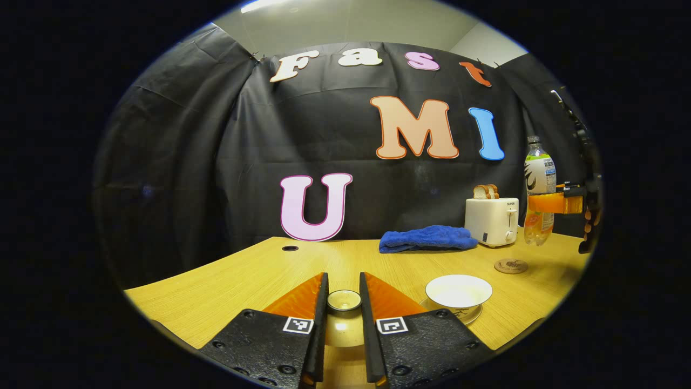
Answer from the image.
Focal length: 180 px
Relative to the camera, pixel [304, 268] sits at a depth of 14.0 inches.
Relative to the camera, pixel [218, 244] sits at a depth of 19.6 inches.
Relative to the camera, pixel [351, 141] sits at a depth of 26.5 inches.
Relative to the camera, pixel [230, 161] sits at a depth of 21.4 inches.
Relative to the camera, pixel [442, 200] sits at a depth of 25.1 inches.
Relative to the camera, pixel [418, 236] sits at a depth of 18.8 inches.
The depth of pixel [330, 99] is 26.7 inches.
